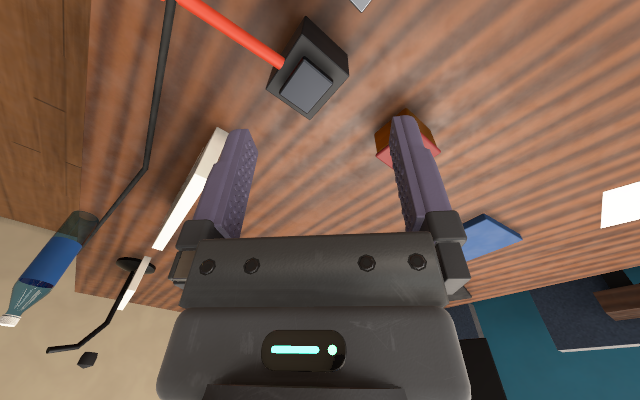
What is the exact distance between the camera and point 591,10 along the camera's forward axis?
328mm

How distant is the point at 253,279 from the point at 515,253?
1050 mm

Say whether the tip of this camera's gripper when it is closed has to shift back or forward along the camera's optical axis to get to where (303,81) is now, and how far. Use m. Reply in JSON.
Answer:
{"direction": "forward", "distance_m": 0.200}

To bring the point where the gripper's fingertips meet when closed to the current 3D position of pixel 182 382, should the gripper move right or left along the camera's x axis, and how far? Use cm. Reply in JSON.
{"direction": "left", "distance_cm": 3.0}

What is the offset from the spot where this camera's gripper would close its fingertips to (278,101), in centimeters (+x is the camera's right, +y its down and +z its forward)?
(-7.4, -14.2, 31.7)

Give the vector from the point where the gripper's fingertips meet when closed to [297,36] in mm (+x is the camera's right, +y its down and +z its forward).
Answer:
(-28, -172, 187)

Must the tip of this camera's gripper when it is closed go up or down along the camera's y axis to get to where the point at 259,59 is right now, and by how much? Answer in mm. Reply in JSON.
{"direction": "up", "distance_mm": 186}

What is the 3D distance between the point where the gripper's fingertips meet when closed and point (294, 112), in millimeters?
359

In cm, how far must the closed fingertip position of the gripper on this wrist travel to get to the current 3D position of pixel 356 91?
34.0

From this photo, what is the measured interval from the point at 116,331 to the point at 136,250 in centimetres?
215.0

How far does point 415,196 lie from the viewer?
0.089 meters

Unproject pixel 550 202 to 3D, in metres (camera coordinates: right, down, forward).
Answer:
(0.585, 0.006, 0.635)

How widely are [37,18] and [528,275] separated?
7.363 ft

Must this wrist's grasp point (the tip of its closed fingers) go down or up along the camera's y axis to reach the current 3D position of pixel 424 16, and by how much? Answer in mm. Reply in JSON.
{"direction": "up", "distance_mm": 216}

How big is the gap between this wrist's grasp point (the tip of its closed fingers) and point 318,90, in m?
0.238

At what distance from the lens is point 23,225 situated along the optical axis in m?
2.292

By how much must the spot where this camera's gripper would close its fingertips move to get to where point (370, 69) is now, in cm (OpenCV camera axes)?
(8.0, -17.4, 26.9)

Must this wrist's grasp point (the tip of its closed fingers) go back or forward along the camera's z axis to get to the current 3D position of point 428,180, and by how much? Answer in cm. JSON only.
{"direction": "back", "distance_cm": 3.5}

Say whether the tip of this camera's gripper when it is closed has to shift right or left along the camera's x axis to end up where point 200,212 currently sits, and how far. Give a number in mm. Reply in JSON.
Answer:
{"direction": "left", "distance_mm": 45}

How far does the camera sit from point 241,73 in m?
0.407
